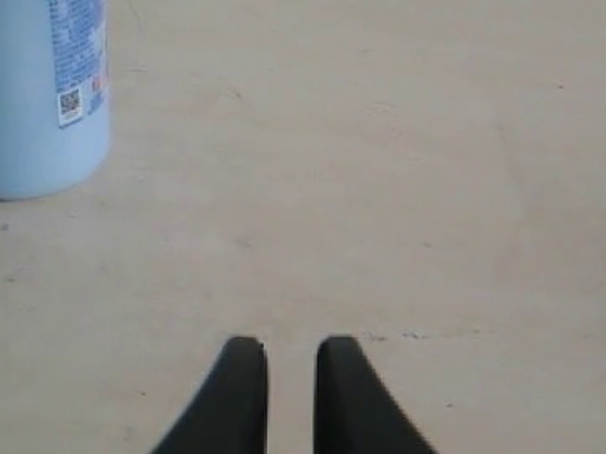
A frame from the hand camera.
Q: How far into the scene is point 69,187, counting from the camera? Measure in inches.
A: It's about 15.5 inches away.
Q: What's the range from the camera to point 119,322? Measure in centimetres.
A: It's roughly 33.6 centimetres from the lens.
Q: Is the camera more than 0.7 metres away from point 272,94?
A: No.
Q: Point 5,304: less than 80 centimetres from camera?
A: Yes.
